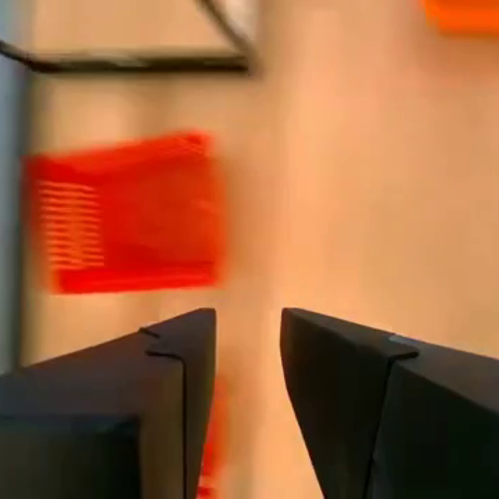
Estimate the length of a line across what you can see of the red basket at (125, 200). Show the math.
Actual span ≈ 12.3 cm
Edge pixels: (119, 145), (131, 290)
Apparent span = √((131 − 119)² + (290 − 145)²) = 145 px
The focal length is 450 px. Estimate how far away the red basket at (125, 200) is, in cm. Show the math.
Depth = focal length × actual span ÷ apparent span = 450 × 12.3 ÷ 145 = 38.2 cm
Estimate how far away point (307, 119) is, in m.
0.37
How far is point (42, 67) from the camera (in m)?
0.43
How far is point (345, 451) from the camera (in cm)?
7.1
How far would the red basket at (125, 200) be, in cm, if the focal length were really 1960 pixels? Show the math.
Depth = focal length × actual span ÷ apparent span = 1960 × 12.3 ÷ 145 = 166.3 cm
